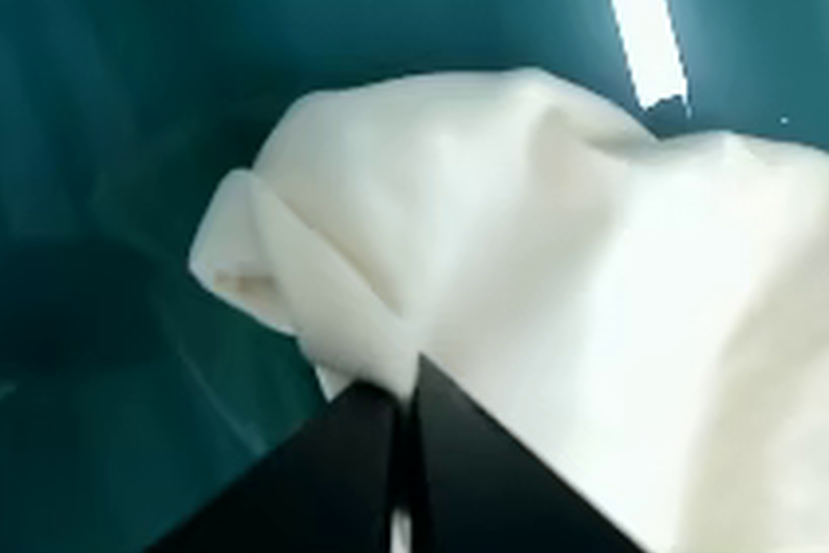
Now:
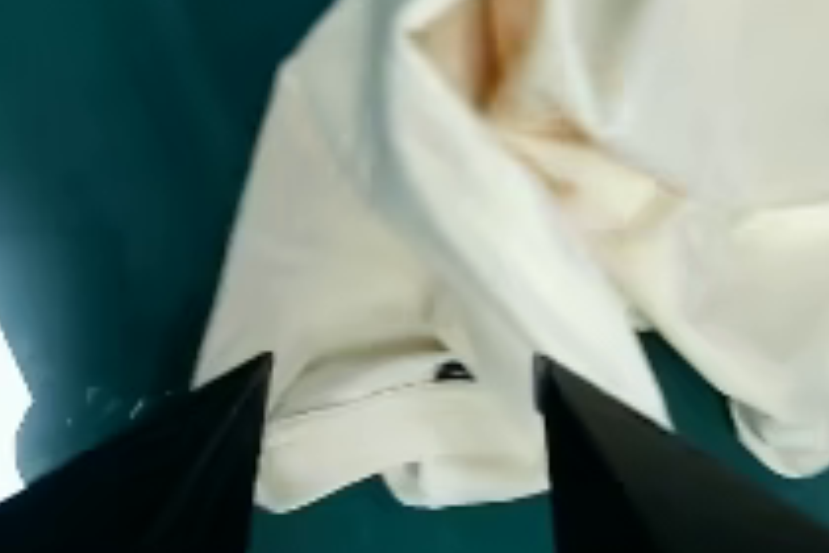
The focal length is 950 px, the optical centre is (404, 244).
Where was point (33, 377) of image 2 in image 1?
out of view
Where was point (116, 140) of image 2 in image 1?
out of view
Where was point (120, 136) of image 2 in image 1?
out of view
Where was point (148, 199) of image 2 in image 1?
out of view
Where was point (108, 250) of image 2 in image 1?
out of view
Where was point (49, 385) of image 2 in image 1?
out of view
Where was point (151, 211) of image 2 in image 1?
out of view
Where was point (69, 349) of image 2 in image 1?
out of view
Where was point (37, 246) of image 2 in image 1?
out of view
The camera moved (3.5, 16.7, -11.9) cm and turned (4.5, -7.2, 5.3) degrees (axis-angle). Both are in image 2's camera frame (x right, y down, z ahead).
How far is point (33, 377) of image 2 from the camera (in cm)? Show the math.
Match in image 1: out of view, so can't triangulate
Estimated depth ≈ 35.4 cm
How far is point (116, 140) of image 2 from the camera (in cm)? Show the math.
Match in image 1: out of view, so can't triangulate
Estimated depth ≈ 36.8 cm
